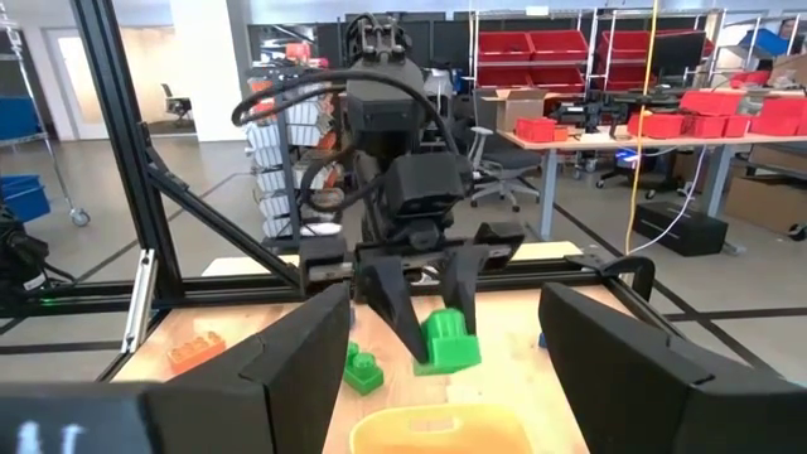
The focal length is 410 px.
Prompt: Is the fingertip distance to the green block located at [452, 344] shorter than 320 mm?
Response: Yes

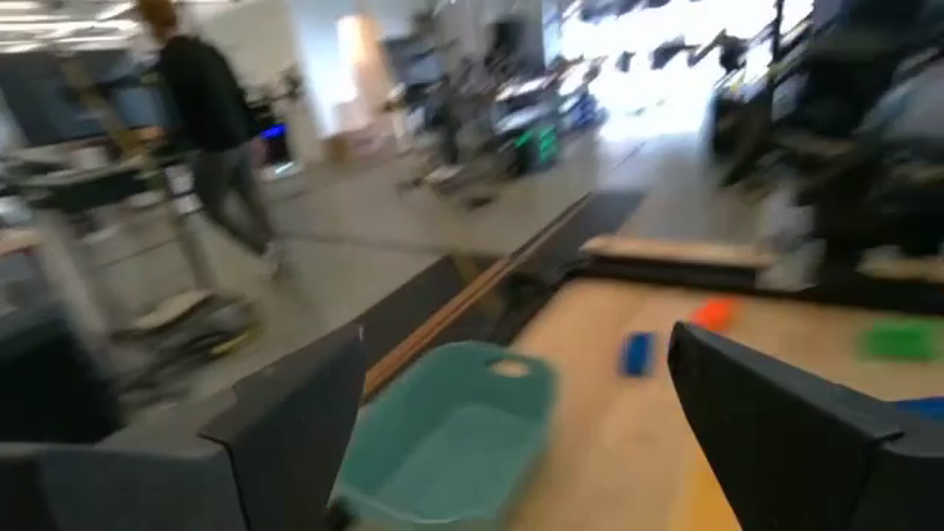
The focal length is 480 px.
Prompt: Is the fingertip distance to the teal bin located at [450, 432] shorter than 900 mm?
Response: Yes

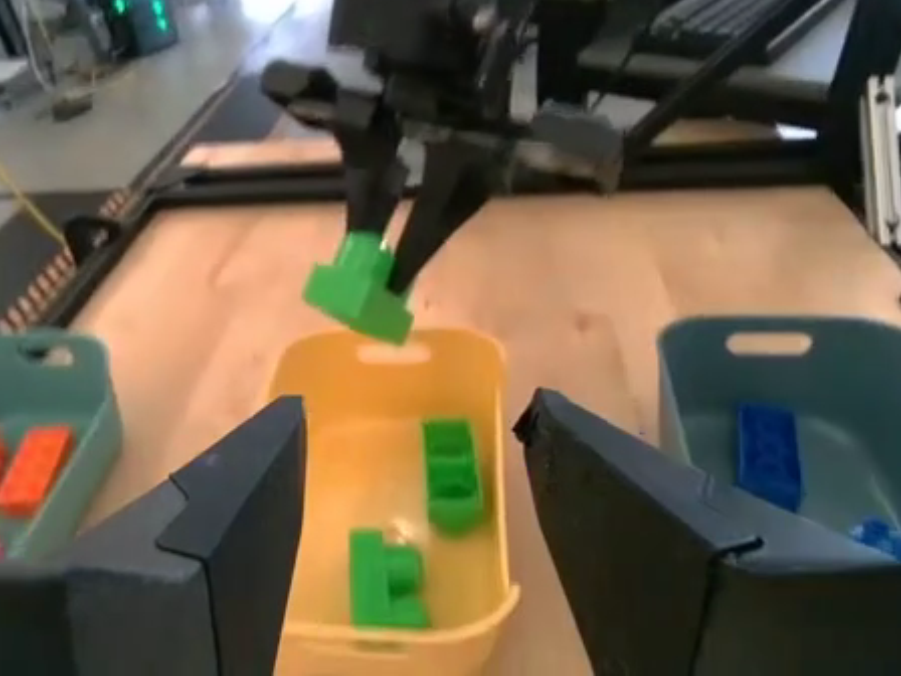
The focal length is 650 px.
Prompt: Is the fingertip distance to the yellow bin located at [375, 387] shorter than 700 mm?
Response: Yes

